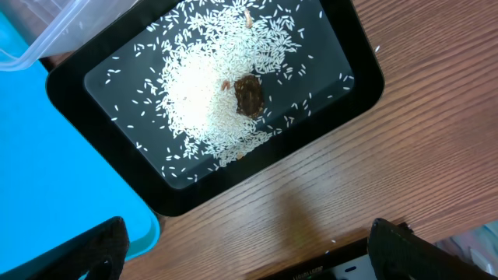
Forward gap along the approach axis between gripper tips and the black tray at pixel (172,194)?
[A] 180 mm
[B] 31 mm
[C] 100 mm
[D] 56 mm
[A]
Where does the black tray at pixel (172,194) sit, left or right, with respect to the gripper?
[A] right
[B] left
[B]
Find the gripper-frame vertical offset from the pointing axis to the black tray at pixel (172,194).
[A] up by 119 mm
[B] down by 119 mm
[B]
